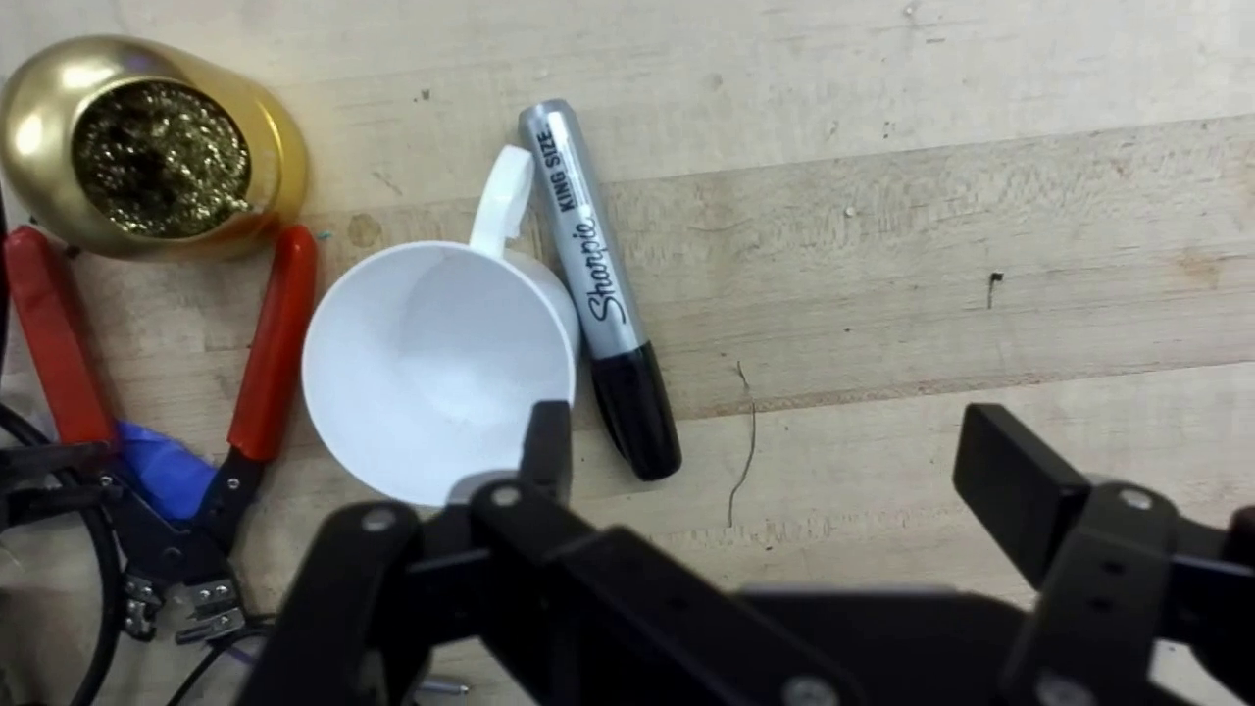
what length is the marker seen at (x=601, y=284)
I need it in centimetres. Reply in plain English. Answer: The longest measurement of the marker seen at (x=601, y=284) is around 13.8 cm.
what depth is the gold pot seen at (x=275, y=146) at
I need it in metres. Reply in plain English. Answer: Relative to the camera, the gold pot seen at (x=275, y=146) sits at a depth of 0.238 m.
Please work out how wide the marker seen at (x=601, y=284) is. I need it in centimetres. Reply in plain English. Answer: The width of the marker seen at (x=601, y=284) is 2.0 cm.
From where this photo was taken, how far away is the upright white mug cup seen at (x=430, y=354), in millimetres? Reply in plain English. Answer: The upright white mug cup seen at (x=430, y=354) sits 264 mm from the camera.
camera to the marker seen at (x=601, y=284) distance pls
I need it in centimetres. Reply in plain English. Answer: The distance from the camera to the marker seen at (x=601, y=284) is 24.9 cm.
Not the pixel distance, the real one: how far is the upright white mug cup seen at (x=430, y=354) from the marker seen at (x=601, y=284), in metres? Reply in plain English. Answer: The upright white mug cup seen at (x=430, y=354) and the marker seen at (x=601, y=284) sit about 0.069 m from each other.
